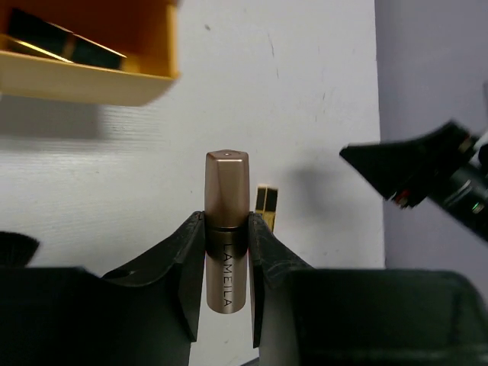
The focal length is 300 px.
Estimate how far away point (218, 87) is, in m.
0.407
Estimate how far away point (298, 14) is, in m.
0.486
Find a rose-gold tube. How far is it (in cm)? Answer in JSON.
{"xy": [227, 165], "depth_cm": 13.3}
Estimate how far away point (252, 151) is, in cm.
44.0
